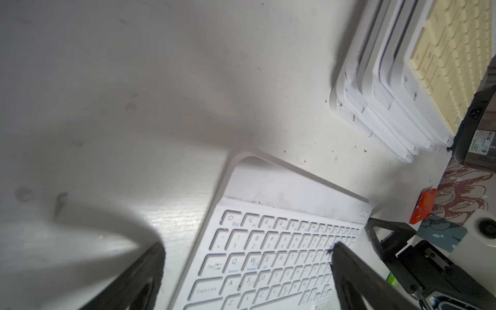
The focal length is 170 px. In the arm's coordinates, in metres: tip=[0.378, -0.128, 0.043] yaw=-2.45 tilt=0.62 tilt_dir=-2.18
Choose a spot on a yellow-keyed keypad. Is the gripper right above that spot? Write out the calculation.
Yellow-keyed keypad: pixel (450, 59)
Where the gripper would land: (226, 223)
Gap right in the image ~ 0.182 m
Gap up in the image ~ 0.100 m
Image right, in the arm's axes = (cos(yaw), sin(yaw)) = (cos(-2.45), sin(-2.45)) = (-0.770, -0.638)
Image up, in the arm's axes = (-sin(yaw), cos(yaw)) = (0.638, -0.770)
Move = gap right * image right + gap up * image up = 0.182 * (-0.770, -0.638) + 0.100 * (0.638, -0.770) = (-0.076, -0.193) m
Target = tip + move = (0.378, -0.128) + (-0.076, -0.193) = (0.302, -0.321) m
Length of the move = sqrt((-0.076)**2 + (-0.193)**2) = 0.207 m
Lined up (within 0.02 m)? 0.207 >= 0.02, so no
